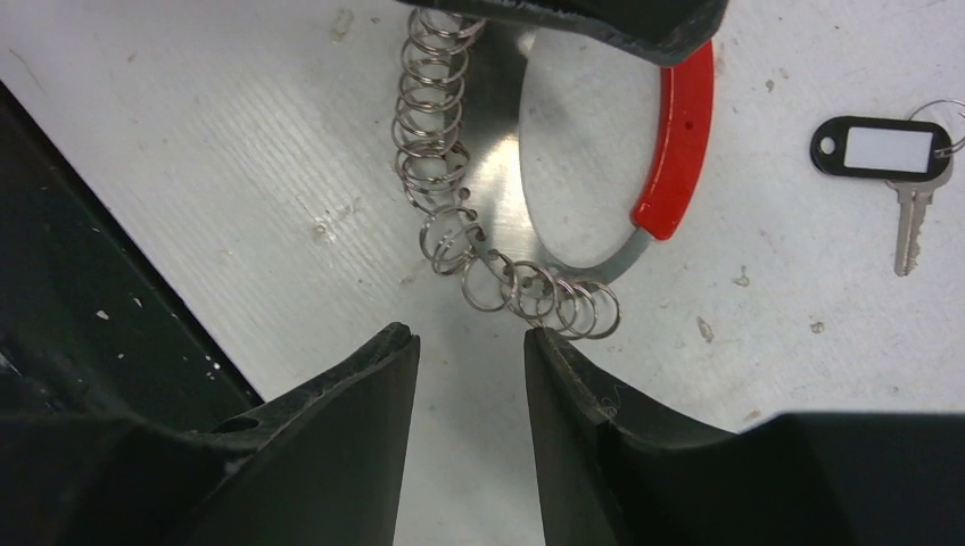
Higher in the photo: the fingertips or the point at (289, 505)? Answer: In the photo, the fingertips appear higher than the point at (289, 505).
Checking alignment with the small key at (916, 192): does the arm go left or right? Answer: It's right for the small key at (916, 192).
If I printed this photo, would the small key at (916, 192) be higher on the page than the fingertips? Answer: Yes.
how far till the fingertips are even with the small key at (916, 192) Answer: Approx. 58 mm.
